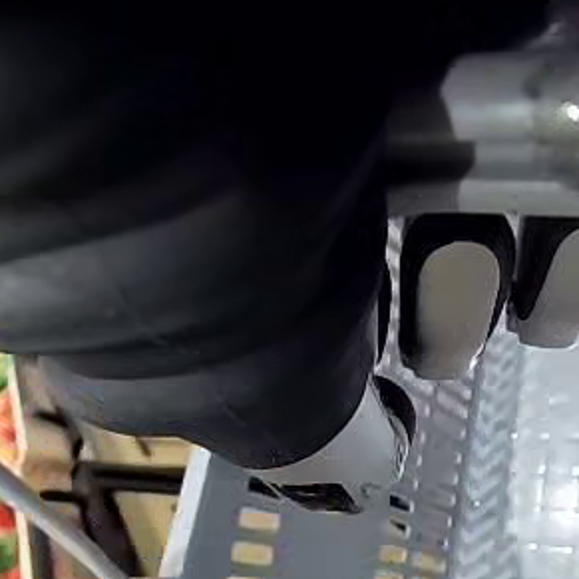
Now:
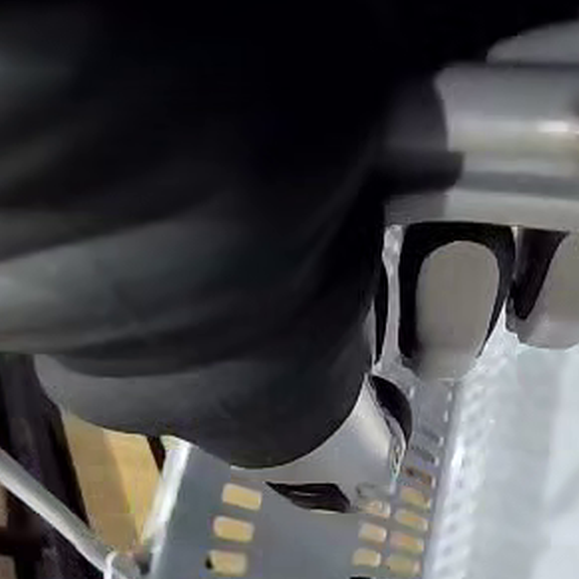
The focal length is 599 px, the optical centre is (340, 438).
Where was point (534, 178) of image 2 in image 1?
on the gripper
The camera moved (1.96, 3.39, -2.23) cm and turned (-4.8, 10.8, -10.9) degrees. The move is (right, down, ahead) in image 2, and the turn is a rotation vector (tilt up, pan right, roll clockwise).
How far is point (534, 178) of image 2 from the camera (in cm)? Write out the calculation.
Match in image 1: it moves with the camera, so can't triangulate
Depth ~ 6.2 cm
